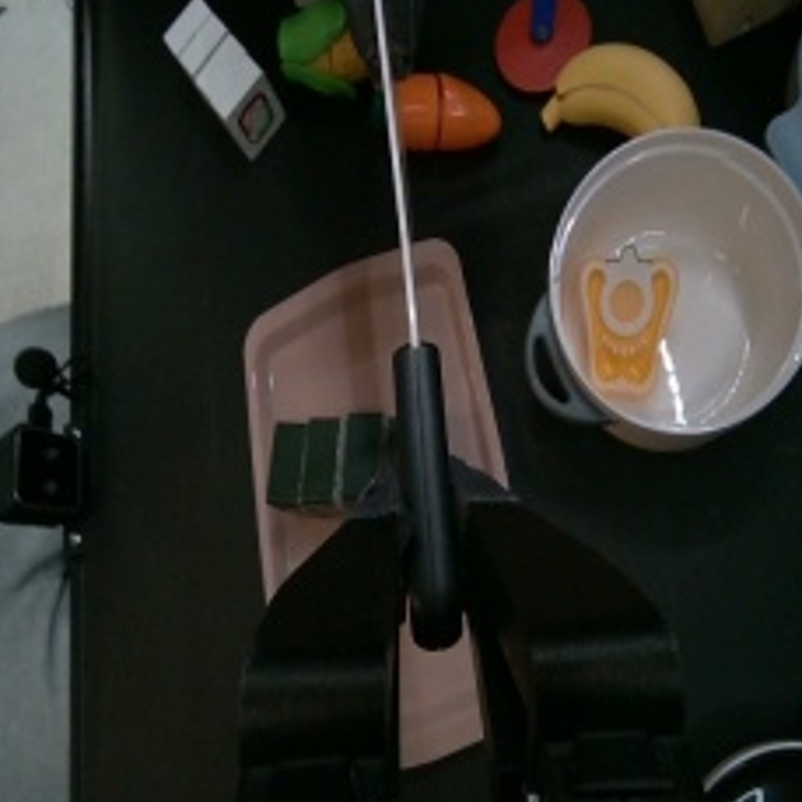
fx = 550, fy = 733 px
Next: overall length of the banana at column 628, row 89. Roughly is fine. Say it as you would aloud.

Eight centimetres.

distance camera the pink tray at column 330, row 348
Roughly is fine. Say it as you would aloud.

Thirty-eight centimetres.

